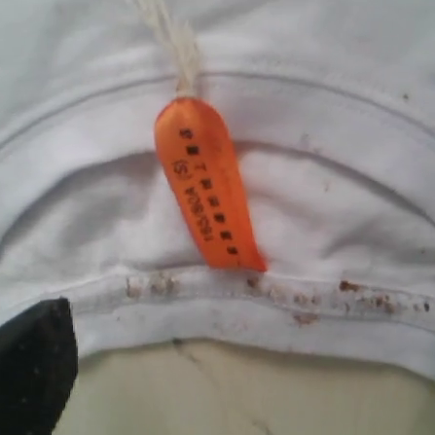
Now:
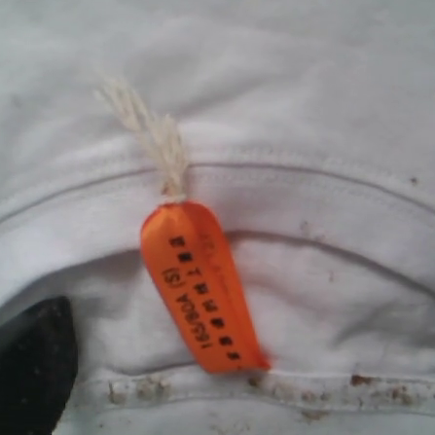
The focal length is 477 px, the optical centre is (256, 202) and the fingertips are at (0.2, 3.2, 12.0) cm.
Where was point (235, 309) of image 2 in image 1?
[236, 209]
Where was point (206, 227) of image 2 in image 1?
[214, 128]
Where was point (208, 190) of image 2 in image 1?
[220, 98]
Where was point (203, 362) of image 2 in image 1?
[206, 255]
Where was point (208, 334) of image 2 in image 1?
[211, 227]
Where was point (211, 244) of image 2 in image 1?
[219, 147]
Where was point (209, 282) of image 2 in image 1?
[214, 179]
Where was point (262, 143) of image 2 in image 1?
[270, 55]
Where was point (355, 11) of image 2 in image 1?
out of view
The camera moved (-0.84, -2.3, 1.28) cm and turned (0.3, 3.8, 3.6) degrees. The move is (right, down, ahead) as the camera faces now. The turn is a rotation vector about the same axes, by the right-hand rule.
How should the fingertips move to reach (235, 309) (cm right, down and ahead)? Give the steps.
Match in image 1: (236, 209)
Lens distortion: small
Without the rotation = (236, 209) rotated by (-0.3, -3.8, -3.6) degrees = (205, 214)
Parallax in y = 214 - 309 = -95 px
Pixels from centre = 214 - 202 = 12 px
Depth = (focal length * move down - pixels from centre * move ahead) / parallax = (477 * (-2.3) - 12 * 1.28) / (-95) = (-1097.1 - 15.36) / (-95) = -1112.46 / (-95) = 11.7 cm
Right of the camera = (x - centre x) * depth / focal length = (235 - 256) * 11.7 / 477 = -0.5 cm
Down from the camera = (y - centre y) * depth / focal length = (309 - 202) * 11.7 / 477 = 2.6 cm
Offset = (right, down, depth) - fingertips = (-0.5, 2.6, 11.7) - (0.2, 3.2, 12.0) = (-0.7, -0.6, -0.3) cm
Is that point where the fingertips would close? yes
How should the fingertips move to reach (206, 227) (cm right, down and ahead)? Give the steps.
Match in image 1: (214, 128)
Lens distortion: small
Without the rotation = (214, 128) rotated by (-0.3, -3.8, -3.6) degrees = (177, 134)
Parallax in y = 134 - 227 = -93 px
Pixels from centre = 134 - 202 = -68 px
Depth = (focal length * move down - pixels from centre * move ahead) / parallax = (477 * (-2.3) - (-68) * 1.28) / (-93) = (-1097.1 - (-87.04)) / (-93) = -1010.06 / (-93) = 10.9 cm
Right of the camera = (x - centre x) * depth / focal length = (206 - 256) * 10.9 / 477 = -1.1 cm
Down from the camera = (y - centre y) * depth / focal length = (227 - 202) * 10.9 / 477 = 0.6 cm
Offset = (right, down, depth) - fingertips = (-1.1, 0.6, 10.9) - (0.2, 3.2, 12.0) = (-1.3, -2.6, -1.1) cm
Is that point where the fingertips would close? no
